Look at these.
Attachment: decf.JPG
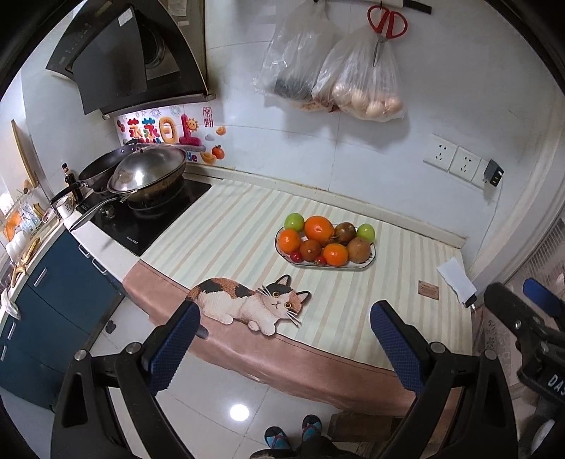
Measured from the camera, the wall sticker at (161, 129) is 0.788 m away.
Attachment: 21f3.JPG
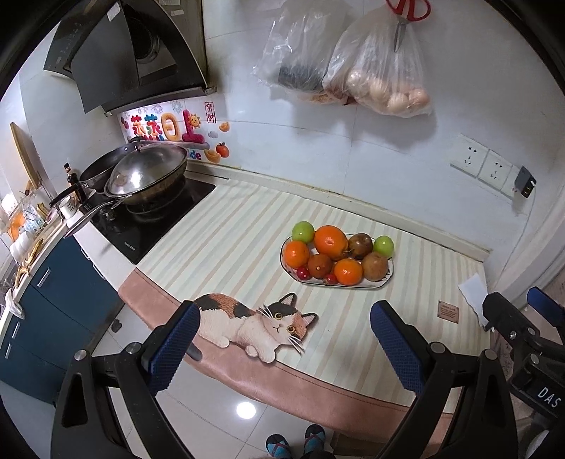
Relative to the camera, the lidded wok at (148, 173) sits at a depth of 0.529 m.
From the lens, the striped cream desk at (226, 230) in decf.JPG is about 0.643 m away.
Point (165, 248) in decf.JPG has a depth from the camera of 0.585 m.
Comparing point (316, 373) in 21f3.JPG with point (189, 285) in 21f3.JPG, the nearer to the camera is point (316, 373) in 21f3.JPG.
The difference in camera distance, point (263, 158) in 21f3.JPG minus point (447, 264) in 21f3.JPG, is 0.165 m.
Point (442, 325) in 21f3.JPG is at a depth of 0.387 m.
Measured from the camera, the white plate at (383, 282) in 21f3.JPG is 0.450 m away.
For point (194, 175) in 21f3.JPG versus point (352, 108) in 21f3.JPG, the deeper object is point (194, 175) in 21f3.JPG.
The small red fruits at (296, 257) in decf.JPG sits 0.531 m from the camera.
